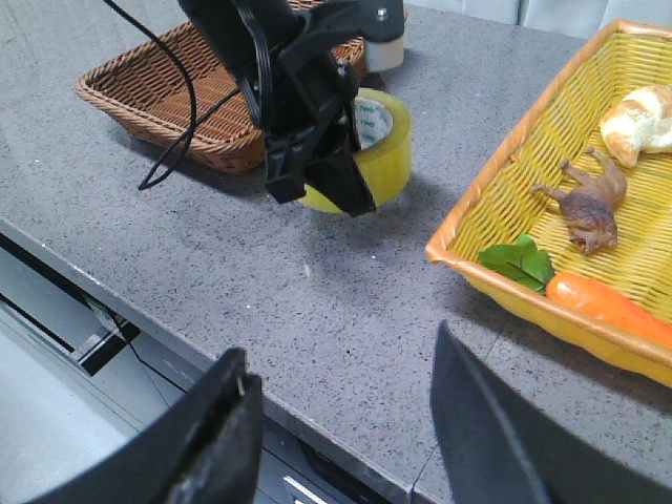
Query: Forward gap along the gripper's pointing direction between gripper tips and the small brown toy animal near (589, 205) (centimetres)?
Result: 30 cm
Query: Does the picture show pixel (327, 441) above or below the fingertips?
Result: Below
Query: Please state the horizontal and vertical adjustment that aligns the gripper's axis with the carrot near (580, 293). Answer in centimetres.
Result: Right by 16 cm, down by 8 cm
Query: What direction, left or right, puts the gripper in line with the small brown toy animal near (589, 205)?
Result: Right
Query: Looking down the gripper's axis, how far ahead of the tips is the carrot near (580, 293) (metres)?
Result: 0.22 m
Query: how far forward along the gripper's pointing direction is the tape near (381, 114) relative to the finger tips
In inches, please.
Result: 13 in
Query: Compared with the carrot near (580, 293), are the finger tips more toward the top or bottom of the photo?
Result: Bottom
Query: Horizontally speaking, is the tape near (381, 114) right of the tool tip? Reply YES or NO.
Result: YES
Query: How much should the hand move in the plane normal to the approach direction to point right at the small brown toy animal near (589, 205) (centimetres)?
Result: Right by 20 cm, down by 5 cm
